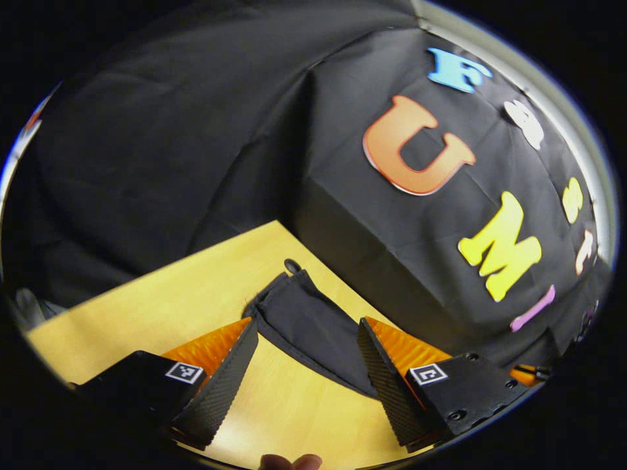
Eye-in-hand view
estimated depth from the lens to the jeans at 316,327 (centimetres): 37.6
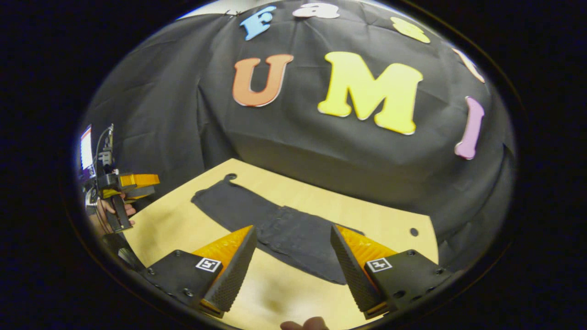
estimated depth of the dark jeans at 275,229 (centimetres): 38.8
